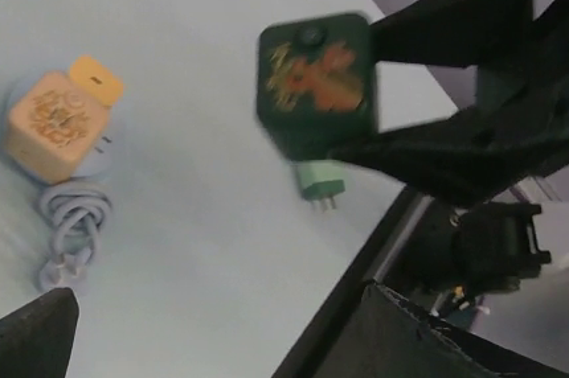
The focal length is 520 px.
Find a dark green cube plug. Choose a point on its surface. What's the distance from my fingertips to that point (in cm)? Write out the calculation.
Where the fingertips would meet: at (216, 299), depth: about 14.9 cm
Dark green cube plug: at (316, 82), depth: about 24.7 cm
Forward = object depth - fingertip depth = 24.7 - 14.9 = 9.8 cm
Right of the fingertips: about 4.7 cm
Down from the fingertips: about -9.2 cm
Distance = sqrt(forward^2 + right^2 + down^2) = sqrt(9.8^2 + 4.7^2 + (-9.2)^2) = 14.2 cm
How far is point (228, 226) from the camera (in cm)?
51.4
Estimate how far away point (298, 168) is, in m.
0.57
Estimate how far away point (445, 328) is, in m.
0.11
